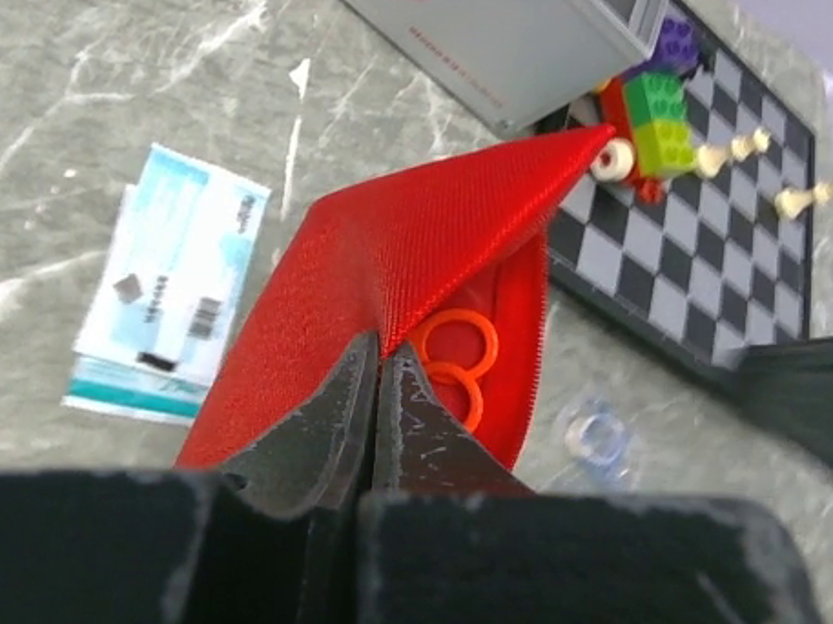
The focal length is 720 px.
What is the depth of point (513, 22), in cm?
38.8
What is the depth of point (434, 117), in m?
0.441
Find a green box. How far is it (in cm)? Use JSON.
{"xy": [655, 95], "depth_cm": 46.0}
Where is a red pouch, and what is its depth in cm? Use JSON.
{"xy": [420, 241], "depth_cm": 16.4}
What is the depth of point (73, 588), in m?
0.031
